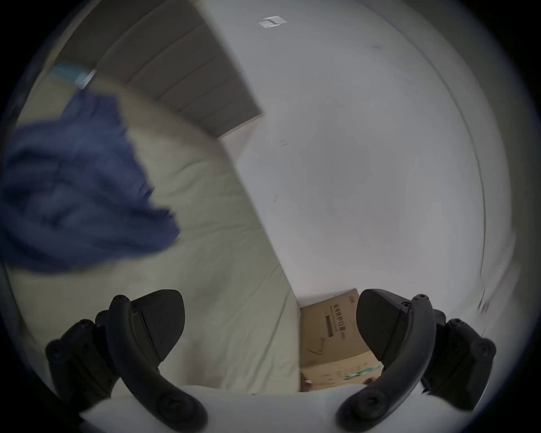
Estimate, in the real 3D scene, the distance from the surface at [397, 228] to the surface at [366, 107]. (in inches) Digits only. 37.1
Can you tell me which is farther away, the surface at [366, 107] or the surface at [272, 295]? surface at [366, 107]
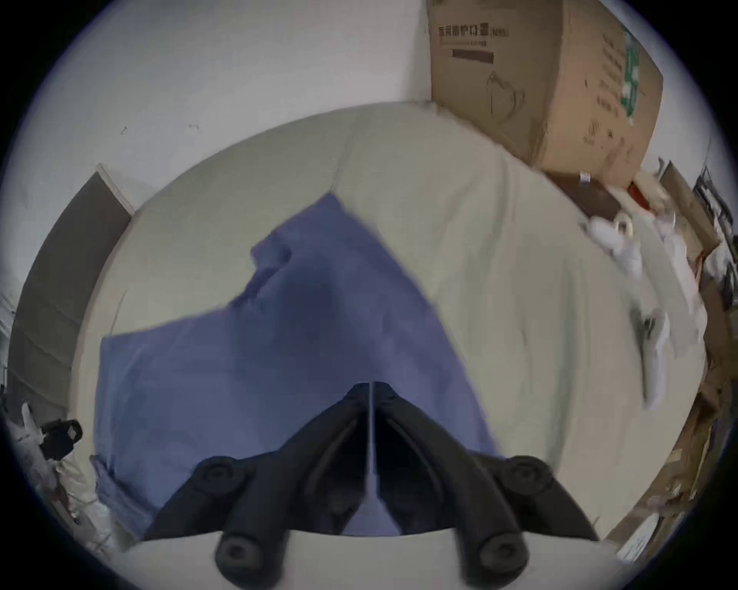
Estimate, in the real 3D scene, the distance from the surface at [367, 207] to the surface at [203, 209]. (in inches) Digits only. 14.8
Can you tell me which is farther away, the surface at [494, 387] or the surface at [380, 109]? surface at [380, 109]
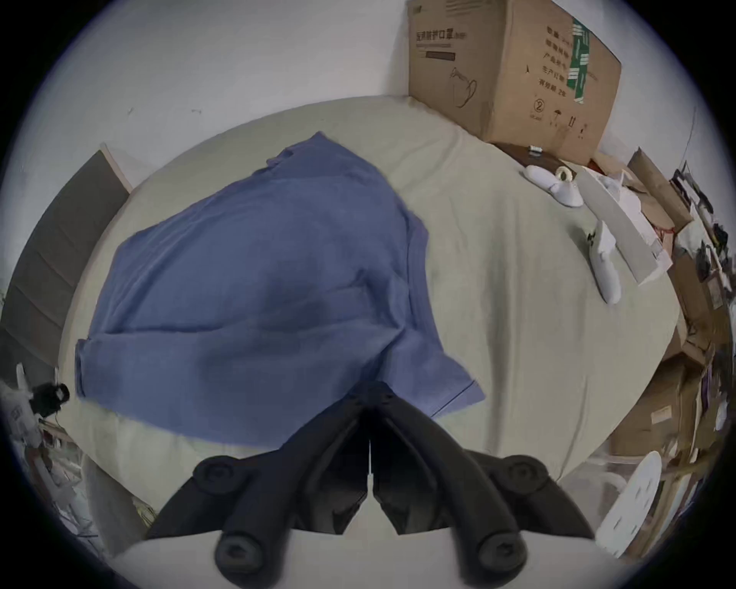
Estimate, in the real 3D scene, the distance from the surface at [393, 268] to the surface at [335, 348]. (in inches) Digits only. 3.7
Can you tell me which is farther away, the surface at [399, 380] or the surface at [393, 268]? surface at [393, 268]
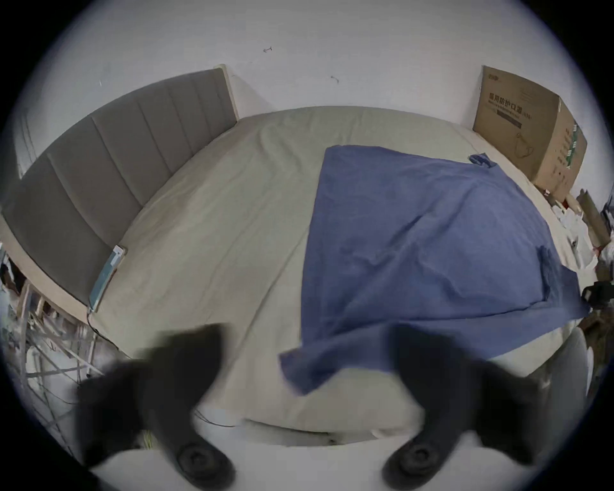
Estimate, in the real 3D scene, the distance from the surface at [168, 217] to the surface at [393, 138]. (in inches) Digits only. 25.0
Can you tell me which is farther away, the surface at [321, 117] or the surface at [393, 138]? surface at [321, 117]
